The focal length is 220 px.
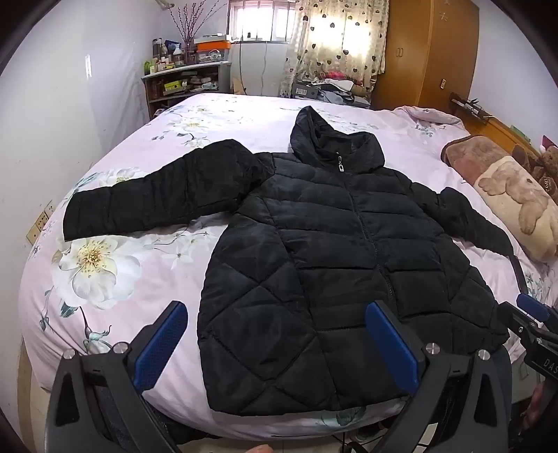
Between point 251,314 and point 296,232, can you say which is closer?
point 251,314

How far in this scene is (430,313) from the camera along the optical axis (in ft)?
0.755

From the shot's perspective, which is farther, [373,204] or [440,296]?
[373,204]

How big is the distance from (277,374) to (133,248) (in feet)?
0.938

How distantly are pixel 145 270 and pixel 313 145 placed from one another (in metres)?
0.474

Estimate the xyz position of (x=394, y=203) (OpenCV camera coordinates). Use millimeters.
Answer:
(257, -78, 404)

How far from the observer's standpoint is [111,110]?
0.944 meters

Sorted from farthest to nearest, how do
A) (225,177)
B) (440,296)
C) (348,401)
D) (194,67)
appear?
(194,67), (225,177), (440,296), (348,401)

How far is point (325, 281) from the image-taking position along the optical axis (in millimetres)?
261

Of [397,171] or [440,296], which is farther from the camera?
[397,171]

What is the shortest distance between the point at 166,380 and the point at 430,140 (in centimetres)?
139.5

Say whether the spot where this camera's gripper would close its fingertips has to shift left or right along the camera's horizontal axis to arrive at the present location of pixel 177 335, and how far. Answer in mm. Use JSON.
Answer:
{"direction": "left", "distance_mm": 50}

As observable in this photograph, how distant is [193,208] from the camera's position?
0.334 metres

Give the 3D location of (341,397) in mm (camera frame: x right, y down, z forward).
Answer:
(69, 162, 170)

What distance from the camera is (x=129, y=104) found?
1.106 meters

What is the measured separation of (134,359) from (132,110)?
183.6cm

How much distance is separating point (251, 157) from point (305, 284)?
25.2 centimetres

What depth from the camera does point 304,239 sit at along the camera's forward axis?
303 mm

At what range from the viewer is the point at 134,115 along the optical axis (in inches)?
47.10

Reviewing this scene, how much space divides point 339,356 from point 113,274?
1.073ft

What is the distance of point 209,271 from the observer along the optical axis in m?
0.255

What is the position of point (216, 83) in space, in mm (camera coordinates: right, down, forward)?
(-470, -1258, 1346)

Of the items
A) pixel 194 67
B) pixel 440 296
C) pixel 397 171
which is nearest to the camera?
pixel 440 296

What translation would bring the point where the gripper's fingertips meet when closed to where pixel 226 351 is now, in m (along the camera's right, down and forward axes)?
(-0.047, 0.074, 0.055)

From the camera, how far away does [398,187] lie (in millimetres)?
443

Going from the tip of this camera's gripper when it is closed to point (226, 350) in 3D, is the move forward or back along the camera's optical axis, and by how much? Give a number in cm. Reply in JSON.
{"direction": "forward", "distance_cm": 5.6}

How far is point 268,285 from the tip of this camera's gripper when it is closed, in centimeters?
11.8
